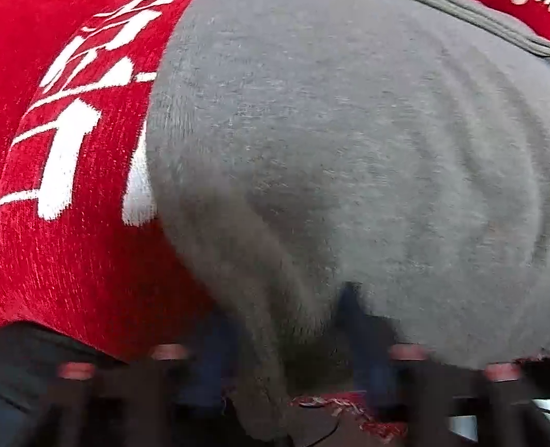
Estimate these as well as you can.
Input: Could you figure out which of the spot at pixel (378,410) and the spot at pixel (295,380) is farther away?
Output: spot at pixel (295,380)
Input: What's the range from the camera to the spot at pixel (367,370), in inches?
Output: 3.0
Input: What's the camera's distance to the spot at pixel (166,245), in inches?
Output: 4.6
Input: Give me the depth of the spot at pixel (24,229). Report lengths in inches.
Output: 4.6
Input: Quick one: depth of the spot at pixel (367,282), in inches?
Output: 4.6
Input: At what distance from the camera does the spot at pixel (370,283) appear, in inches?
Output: 4.6
